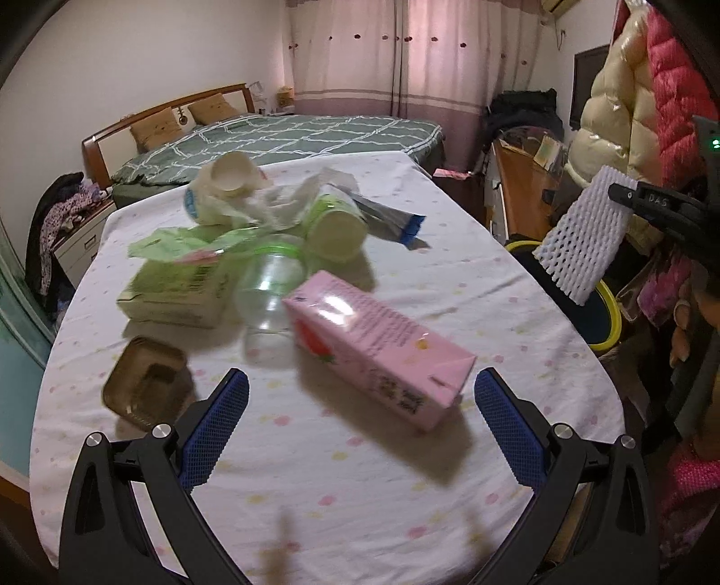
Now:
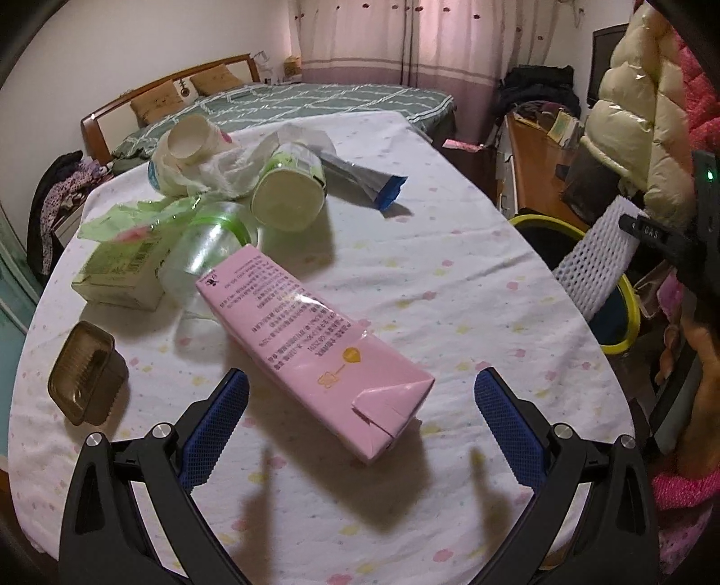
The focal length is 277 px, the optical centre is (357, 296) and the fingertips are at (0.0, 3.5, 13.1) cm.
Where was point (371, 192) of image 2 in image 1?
[396, 228]
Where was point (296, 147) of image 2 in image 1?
[334, 189]
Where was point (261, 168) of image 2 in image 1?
[305, 205]
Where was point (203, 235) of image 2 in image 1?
[271, 262]
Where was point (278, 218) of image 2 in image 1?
[330, 250]
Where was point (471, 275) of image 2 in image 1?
[481, 293]
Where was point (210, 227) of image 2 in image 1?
[277, 255]
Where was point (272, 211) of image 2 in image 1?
[326, 245]
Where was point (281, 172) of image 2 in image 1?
[335, 212]
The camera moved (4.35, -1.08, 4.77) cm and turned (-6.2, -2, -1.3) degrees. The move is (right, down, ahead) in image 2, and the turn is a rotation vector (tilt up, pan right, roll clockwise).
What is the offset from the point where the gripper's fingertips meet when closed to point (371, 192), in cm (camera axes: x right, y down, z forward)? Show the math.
In image 1: (396, 228)
Lens distortion: small
Without the rotation = (396, 228) rotated by (6.2, 2, 1.3) degrees = (409, 196)
Parallax in x = 409 − 371 = 38 px
Pixels from centre = 409 − 357 = 52 px
Depth = (focal length × move right − pixels from centre × move ahead) ÷ parallax = (277 × 4.35 − 52 × 4.77) ÷ 38 = (1204.95 − 248.04) ÷ 38 = 956.91 ÷ 38 = 25.2 cm
Right of the camera ≈ 1.4 cm
Down from the camera ≈ -9.9 cm
From the fingertips = (right, down, depth) − fingertips = (1.4, -9.9, 25.2) − (0.0, 3.5, 13.1) = (1.4, -13.4, 12.1) cm
Is that point where the fingertips would close? no
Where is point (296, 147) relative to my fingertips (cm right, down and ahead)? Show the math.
In image 1: (334, 189)
Lens distortion: too large to triangulate
Depth ≈ 21.9 cm
Right of the camera ≈ -5.5 cm
Down from the camera ≈ -13.4 cm
From the fingertips = (right, down, depth) − fingertips = (-5.5, -13.4, 21.9) − (0.0, 3.5, 13.1) = (-5.5, -16.9, 8.8) cm
Is that point where the fingertips would close? no
